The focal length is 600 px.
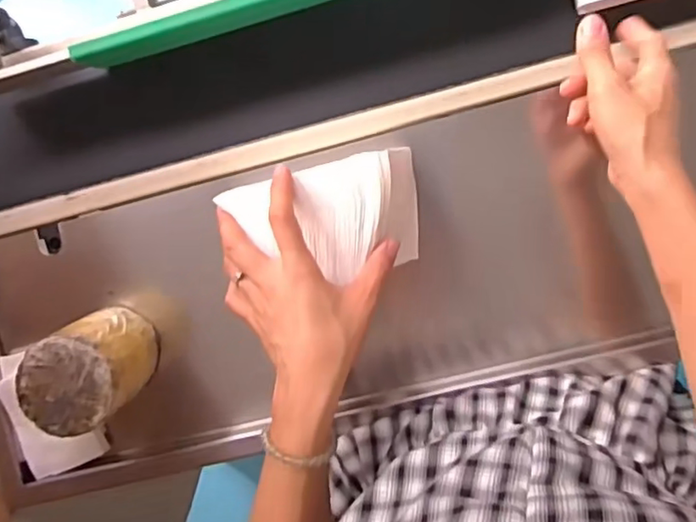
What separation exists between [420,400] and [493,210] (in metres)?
0.669

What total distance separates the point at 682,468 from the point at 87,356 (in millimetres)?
435

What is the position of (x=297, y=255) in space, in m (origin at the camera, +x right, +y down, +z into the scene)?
(-0.038, -0.006, 0.438)

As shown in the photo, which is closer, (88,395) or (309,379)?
(309,379)

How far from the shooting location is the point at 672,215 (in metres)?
0.397

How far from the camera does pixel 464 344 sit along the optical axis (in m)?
0.608

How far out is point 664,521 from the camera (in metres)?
0.294

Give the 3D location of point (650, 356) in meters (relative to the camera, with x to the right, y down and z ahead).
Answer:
(0.252, 0.077, 0.518)

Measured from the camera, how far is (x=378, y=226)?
0.475 m

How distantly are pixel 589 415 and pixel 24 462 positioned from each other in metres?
0.494

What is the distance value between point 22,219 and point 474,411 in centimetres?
44.4

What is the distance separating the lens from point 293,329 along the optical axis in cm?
42.4

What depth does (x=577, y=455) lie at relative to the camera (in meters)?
0.378

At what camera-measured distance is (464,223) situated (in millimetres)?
1169

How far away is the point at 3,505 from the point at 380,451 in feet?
1.182

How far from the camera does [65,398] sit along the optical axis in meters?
0.479

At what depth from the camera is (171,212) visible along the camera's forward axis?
115.6 cm

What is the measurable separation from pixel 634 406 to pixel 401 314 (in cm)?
79.5

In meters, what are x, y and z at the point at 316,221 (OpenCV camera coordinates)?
(-0.026, -0.033, 0.469)
